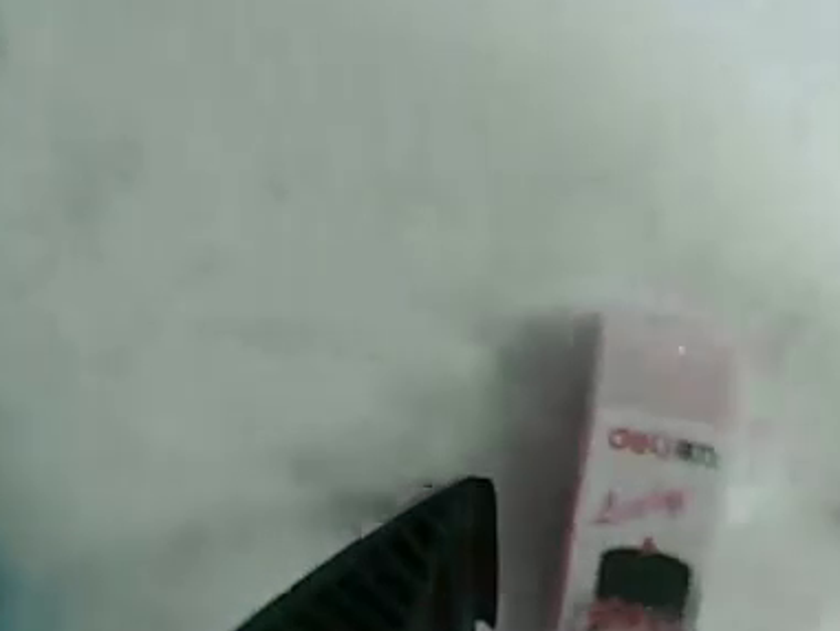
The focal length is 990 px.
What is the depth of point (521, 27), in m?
0.117
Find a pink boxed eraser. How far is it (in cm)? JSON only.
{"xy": [649, 508], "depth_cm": 12.0}
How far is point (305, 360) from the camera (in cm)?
12.5
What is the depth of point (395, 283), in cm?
12.3
